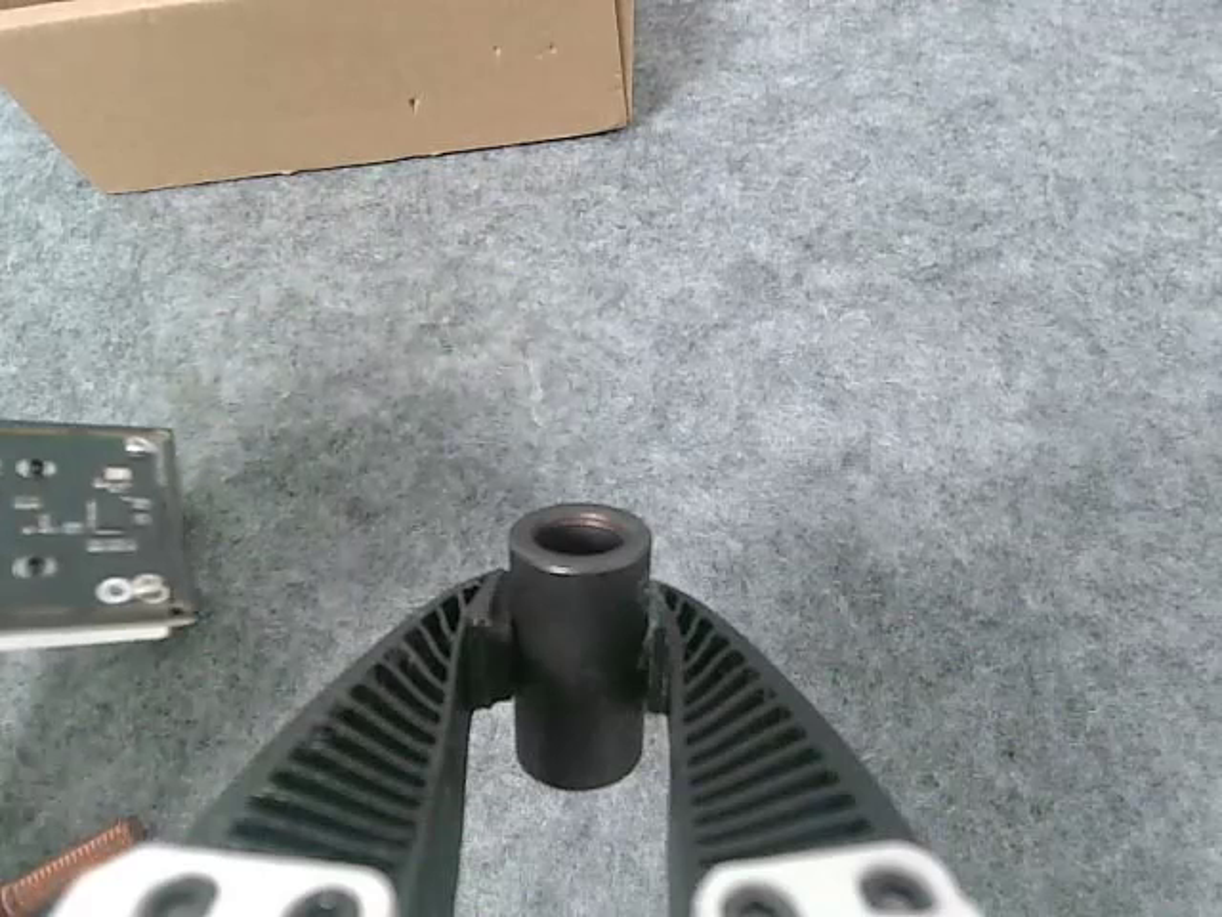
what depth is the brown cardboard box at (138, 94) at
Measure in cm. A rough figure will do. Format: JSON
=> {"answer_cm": 26}
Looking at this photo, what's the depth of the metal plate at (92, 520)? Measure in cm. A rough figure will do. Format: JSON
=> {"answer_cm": 17}
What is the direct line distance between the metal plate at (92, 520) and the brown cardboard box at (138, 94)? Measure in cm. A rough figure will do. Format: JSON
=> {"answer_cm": 16}
